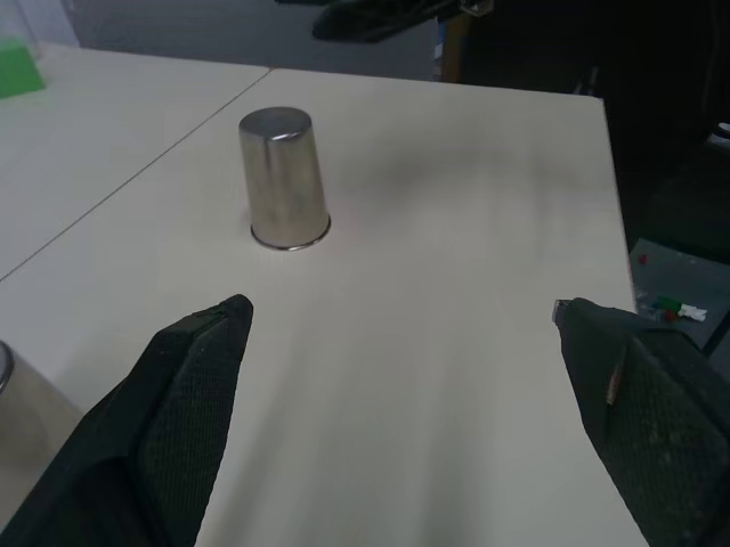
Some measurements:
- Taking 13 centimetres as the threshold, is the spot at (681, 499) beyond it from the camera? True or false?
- False
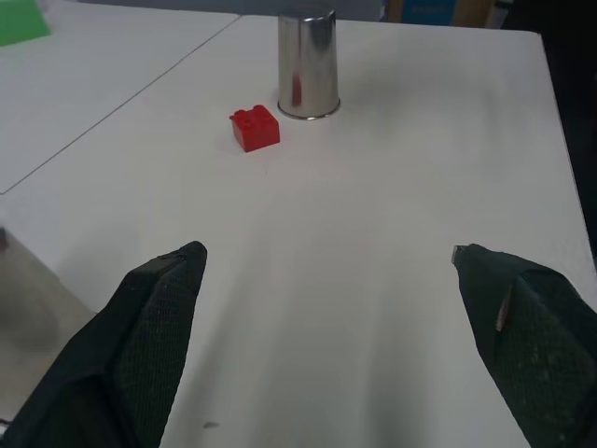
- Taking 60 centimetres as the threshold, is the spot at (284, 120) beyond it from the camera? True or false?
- False
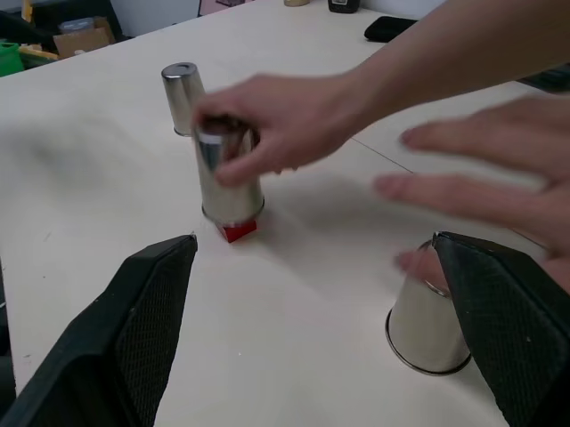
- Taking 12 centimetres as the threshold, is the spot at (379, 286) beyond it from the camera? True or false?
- True
